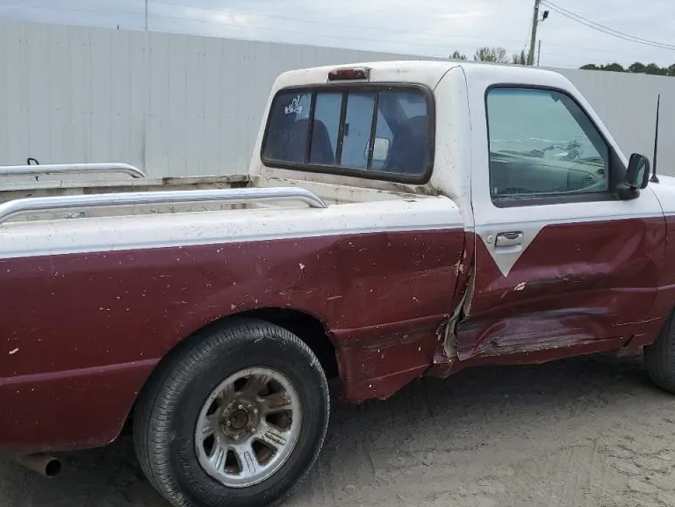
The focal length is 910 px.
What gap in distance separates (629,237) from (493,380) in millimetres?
1295

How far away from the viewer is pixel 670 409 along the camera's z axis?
5.26 meters

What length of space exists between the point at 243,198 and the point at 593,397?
112 inches

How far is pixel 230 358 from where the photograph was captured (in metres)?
3.44

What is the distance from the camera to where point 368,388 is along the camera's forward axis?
4.01 metres

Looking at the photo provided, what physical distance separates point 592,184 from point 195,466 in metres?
2.54

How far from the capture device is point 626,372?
5876 mm

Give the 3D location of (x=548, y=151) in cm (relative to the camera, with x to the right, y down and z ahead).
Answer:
(105, -50, 459)

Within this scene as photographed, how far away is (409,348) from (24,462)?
5.68 feet

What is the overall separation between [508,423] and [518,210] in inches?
50.7

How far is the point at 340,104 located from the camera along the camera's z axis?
15.8ft

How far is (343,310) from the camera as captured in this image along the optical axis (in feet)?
12.3

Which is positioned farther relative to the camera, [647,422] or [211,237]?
[647,422]

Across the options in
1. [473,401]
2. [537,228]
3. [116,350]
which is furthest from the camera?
[473,401]

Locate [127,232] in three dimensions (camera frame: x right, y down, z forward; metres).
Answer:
(-0.74, -0.07, 3.18)

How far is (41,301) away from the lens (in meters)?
3.00

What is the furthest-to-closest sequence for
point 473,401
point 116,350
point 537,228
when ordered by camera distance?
point 473,401 > point 537,228 > point 116,350

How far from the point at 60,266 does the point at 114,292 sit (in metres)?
0.21

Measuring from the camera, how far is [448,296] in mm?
4089

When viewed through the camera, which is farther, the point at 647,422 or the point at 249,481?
the point at 647,422

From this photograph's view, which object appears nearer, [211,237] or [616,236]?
[211,237]

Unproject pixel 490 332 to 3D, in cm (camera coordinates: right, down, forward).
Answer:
(73, 38, 436)

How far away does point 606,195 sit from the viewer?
472 centimetres
